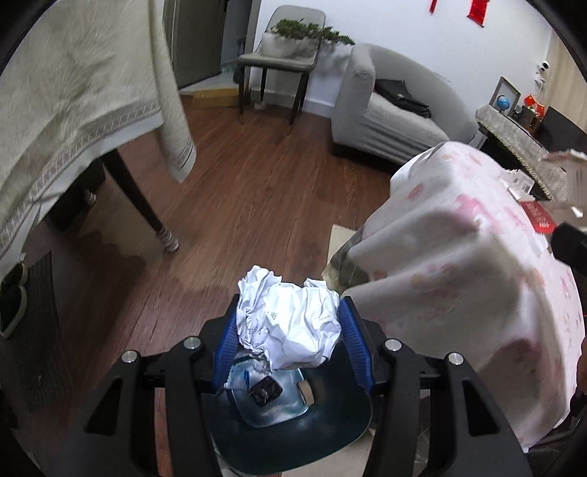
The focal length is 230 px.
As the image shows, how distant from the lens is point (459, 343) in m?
0.14

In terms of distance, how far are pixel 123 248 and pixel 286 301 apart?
0.77 m

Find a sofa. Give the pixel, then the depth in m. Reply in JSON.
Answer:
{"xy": [396, 110], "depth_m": 0.856}

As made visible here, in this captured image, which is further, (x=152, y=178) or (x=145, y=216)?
(x=152, y=178)

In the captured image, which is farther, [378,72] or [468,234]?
[378,72]

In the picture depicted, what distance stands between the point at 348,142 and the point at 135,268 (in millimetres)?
1062

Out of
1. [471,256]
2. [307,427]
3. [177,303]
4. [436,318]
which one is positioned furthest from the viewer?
[177,303]

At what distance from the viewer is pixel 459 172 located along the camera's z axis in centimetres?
19.1

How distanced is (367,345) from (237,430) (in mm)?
504

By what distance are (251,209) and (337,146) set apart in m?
0.72

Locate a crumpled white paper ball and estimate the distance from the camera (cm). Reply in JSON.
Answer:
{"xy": [290, 323], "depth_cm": 9.6}

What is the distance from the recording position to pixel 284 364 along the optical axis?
90 millimetres

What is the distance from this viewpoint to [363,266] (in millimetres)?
299

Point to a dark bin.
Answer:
(330, 433)

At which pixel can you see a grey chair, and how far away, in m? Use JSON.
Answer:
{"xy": [283, 62], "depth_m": 0.880}

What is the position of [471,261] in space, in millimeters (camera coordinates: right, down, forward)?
(146, 14, 140)

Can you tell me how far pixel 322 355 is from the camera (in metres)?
0.09

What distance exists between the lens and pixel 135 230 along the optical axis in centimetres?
66.7

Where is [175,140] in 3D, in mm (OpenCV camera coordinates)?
(-222, -196, 356)

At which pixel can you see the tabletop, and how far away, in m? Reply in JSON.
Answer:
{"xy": [476, 275], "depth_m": 0.135}

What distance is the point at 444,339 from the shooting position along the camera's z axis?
6.19 inches

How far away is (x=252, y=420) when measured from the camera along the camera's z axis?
16.07 inches
